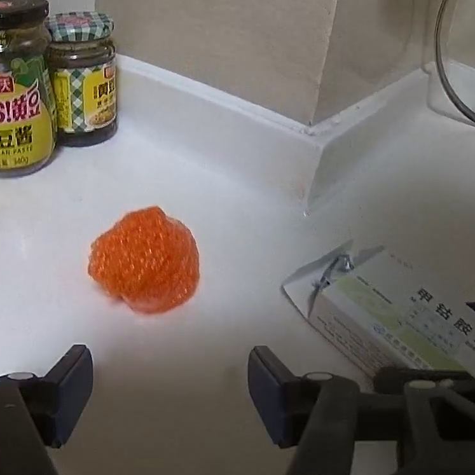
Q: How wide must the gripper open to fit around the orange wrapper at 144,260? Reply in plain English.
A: The true width of the orange wrapper at 144,260 is 5.4 cm.
